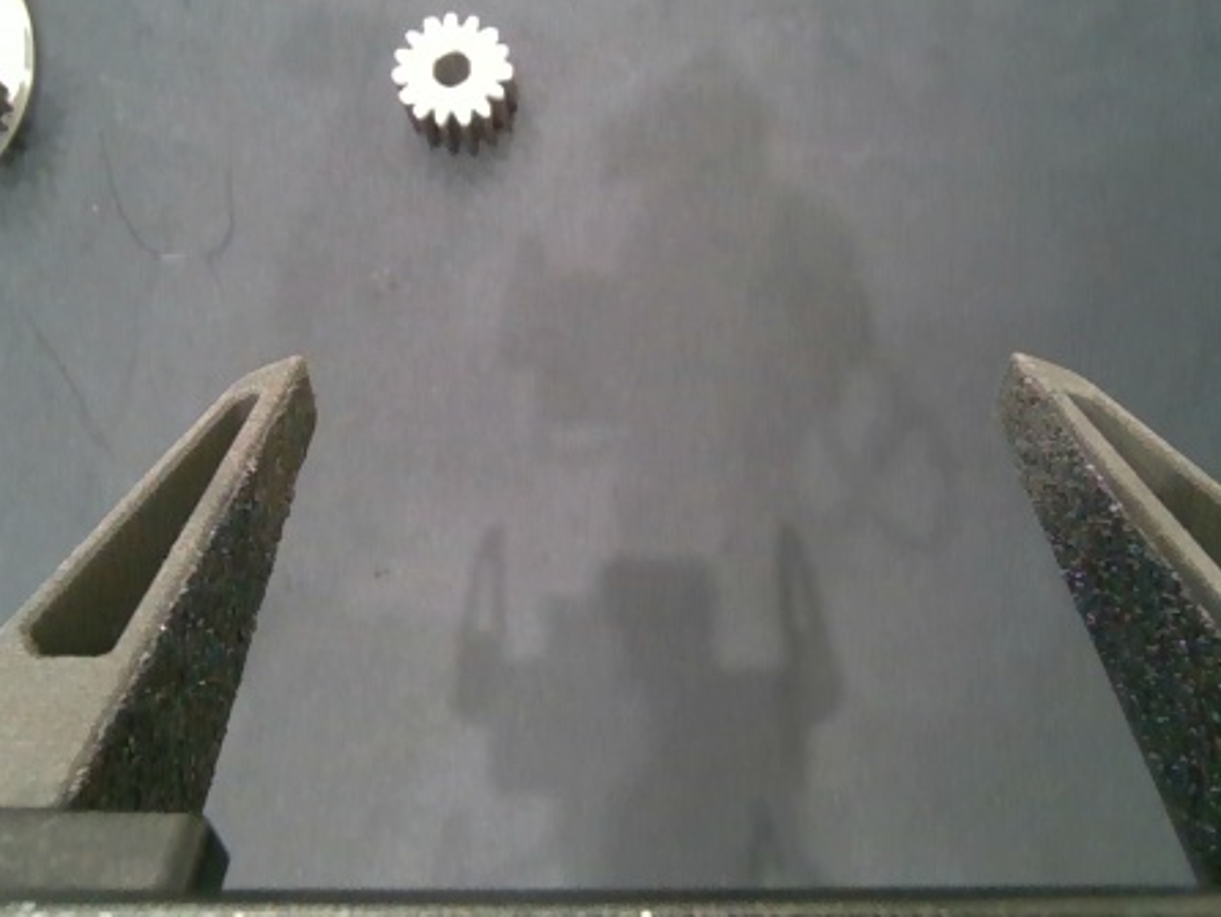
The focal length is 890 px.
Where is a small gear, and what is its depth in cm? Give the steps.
Position in the image: (455, 69)
Edge pixels: (424, 19), (492, 144)
Apparent span = √((492 − 424)² + (144 − 19)²) = 142 px
Actual span ≈ 4.9 cm
Distance = focal length × actual span / apparent span = 890 × 4.9 / 142 = 30.7 cm
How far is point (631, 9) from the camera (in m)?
0.34
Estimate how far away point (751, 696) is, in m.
0.31
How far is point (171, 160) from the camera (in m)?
0.34
